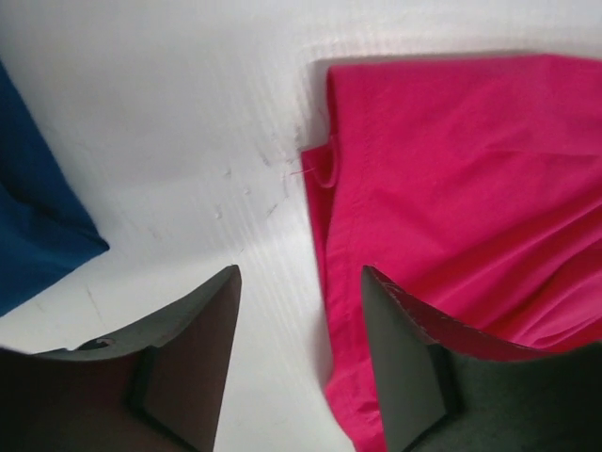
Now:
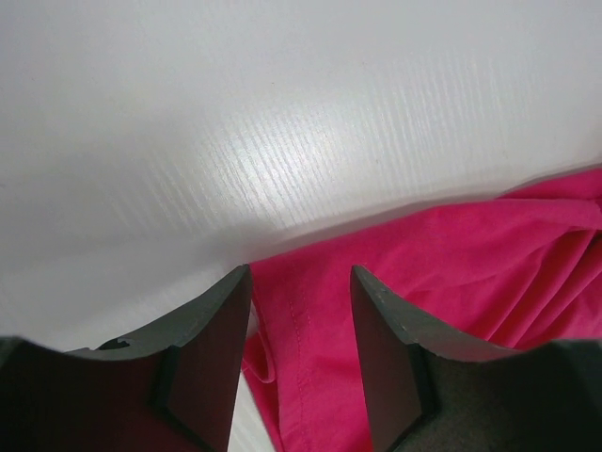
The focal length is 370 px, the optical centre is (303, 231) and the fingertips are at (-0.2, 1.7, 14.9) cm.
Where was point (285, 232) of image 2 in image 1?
[373, 41]
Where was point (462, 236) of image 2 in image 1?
[569, 98]
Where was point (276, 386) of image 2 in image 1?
[333, 193]
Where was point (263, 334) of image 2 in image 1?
[334, 133]
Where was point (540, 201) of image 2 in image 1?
out of view
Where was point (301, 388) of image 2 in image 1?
[355, 208]
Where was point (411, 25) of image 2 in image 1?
out of view
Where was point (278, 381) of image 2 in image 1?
[337, 189]
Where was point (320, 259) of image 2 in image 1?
[404, 80]
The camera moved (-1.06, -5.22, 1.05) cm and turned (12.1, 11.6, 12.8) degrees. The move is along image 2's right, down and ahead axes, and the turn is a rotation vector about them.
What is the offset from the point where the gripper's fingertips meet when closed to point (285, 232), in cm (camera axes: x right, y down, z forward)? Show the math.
Same point in image 1: (373, 41)
Lens distortion: small
With the camera's turn undone = (373, 41) rotated by (-12.1, -11.6, -12.8) degrees = (263, 130)
Disparity in y = 130 - 232 = -102 px
Pixels from centre = 130 - 231 = -101 px
Depth = (focal length * move down - pixels from centre * move ahead) / disparity = (370 * (-5.22) - (-101) * 1.05) / (-102) = (-1931.4 - (-106.05)) / (-102) = -1825.35 / (-102) = 17.9 cm
Right of the camera = (x - centre x) * depth / focal length = (285 - 303) * 17.9 / 370 = -0.9 cm
Down from the camera = (y - centre y) * depth / focal length = (232 - 231) * 17.9 / 370 = 0.0 cm
From the fingertips = (right, down, depth) - fingertips = (-0.9, 0.0, 17.9) - (-0.2, 1.7, 14.9) = (-0.7, -1.7, 3.0) cm
Between the fingers? no
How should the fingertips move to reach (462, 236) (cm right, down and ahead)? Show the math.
Same point in image 1: (569, 98)
Lens distortion: small
With the camera's turn undone = (569, 98) rotated by (-12.1, -11.6, -12.8) degrees = (436, 151)
Disparity in y = 151 - 236 = -85 px
Pixels from centre = 151 - 231 = -80 px
Depth = (focal length * move down - pixels from centre * move ahead) / disparity = (370 * (-5.22) - (-80) * 1.05) / (-85) = (-1931.4 - (-84)) / (-85) = -1847.4 / (-85) = 21.7 cm
Right of the camera = (x - centre x) * depth / focal length = (462 - 303) * 21.7 / 370 = 9.3 cm
Down from the camera = (y - centre y) * depth / focal length = (236 - 231) * 21.7 / 370 = 0.3 cm
From the fingertips = (right, down, depth) - fingertips = (9.3, 0.3, 21.7) - (-0.2, 1.7, 14.9) = (9.5, -1.4, 6.8) cm
Between the fingers? no
